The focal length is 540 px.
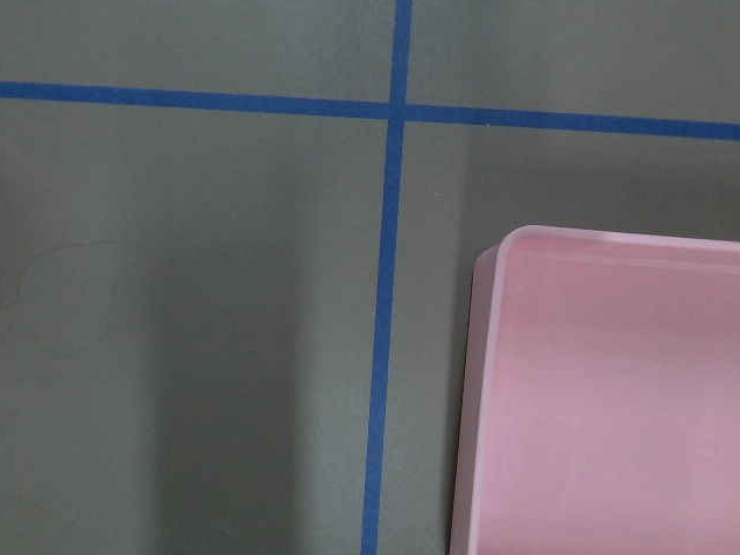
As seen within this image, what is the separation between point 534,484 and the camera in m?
0.331

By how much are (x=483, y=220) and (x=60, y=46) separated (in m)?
0.279

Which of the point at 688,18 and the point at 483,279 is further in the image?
the point at 688,18

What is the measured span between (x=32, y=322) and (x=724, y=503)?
1.450 feet

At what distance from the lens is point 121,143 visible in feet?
1.079

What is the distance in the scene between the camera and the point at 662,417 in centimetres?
32.8

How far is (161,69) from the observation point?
1.070 feet

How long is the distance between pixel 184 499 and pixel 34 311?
0.492ft

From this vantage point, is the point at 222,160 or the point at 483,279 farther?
the point at 222,160

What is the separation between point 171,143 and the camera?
12.93 inches

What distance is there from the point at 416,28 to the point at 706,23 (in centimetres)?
17.4

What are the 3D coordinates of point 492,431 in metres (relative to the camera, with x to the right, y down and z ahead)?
(0.075, 0.094, 0.330)

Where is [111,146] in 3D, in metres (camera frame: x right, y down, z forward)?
(-0.158, -0.080, 0.329)

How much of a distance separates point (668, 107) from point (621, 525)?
25.6cm

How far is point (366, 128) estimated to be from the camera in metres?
0.327

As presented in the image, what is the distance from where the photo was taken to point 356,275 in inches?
13.02

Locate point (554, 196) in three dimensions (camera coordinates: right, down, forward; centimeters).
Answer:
(11.2, -4.9, 32.7)

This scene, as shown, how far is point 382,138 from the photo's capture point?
327mm

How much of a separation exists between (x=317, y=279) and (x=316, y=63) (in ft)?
0.428

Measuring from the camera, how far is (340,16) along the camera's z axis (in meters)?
0.324
